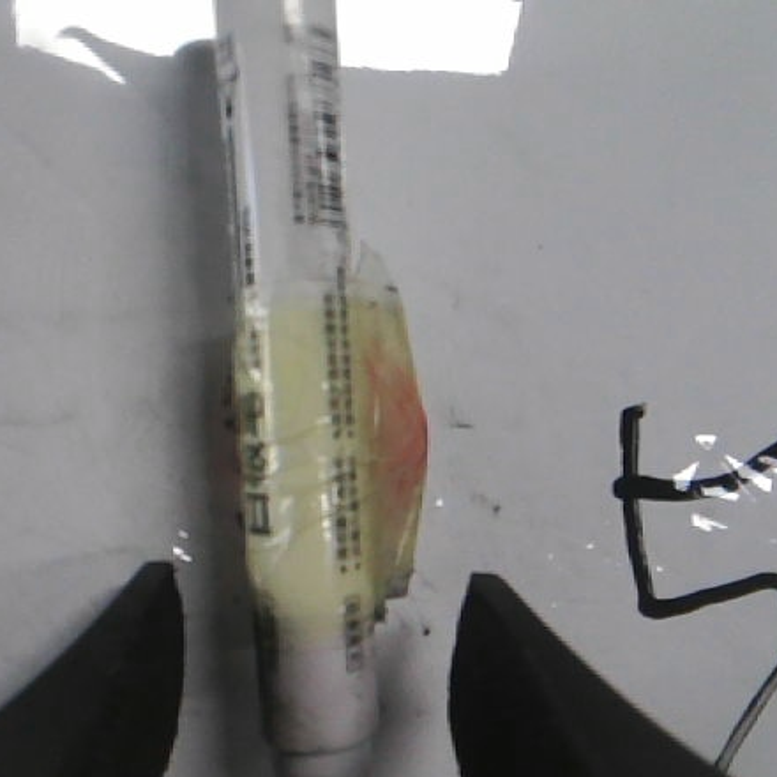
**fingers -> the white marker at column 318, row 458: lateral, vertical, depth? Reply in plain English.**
Roughly 0.0 in right, 1.1 in up and 0.3 in back.

